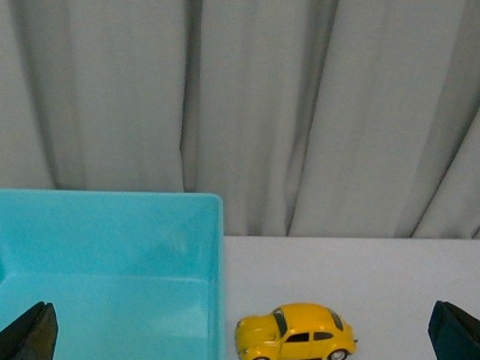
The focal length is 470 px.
<question>how far ahead along the gripper direction is the toy near (304, 332)
Write numbers in words.</question>
<answer>Twenty-one centimetres</answer>
<question>Test item: indicate whether the turquoise bin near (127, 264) is located left or right of the gripper.</question>
<answer>Left</answer>
<question>The toy near (304, 332): left or right of the hand?</question>
<answer>Right</answer>
<question>What is the projected distance from the fingertips to the turquoise bin along the approach direction? Write numbers in words.</question>
<answer>Thirty-two centimetres</answer>
